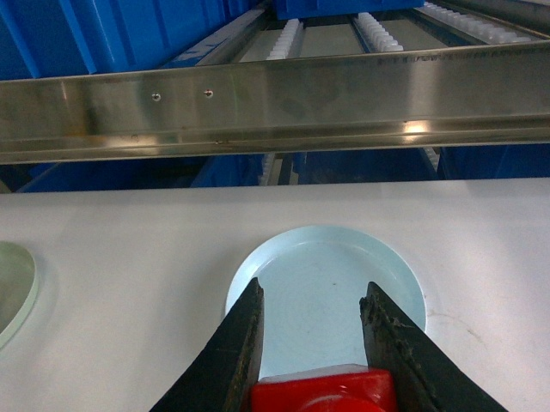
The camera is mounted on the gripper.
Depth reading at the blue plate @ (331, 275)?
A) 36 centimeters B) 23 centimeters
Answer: A
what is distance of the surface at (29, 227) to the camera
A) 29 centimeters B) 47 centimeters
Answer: B
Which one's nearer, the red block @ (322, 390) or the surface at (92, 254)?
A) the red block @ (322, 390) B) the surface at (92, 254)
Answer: A
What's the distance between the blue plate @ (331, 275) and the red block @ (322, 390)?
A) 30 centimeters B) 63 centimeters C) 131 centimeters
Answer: A
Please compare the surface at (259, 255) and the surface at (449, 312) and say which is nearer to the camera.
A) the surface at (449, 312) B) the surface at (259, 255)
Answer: A
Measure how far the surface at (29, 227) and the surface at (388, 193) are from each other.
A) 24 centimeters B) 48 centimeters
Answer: B
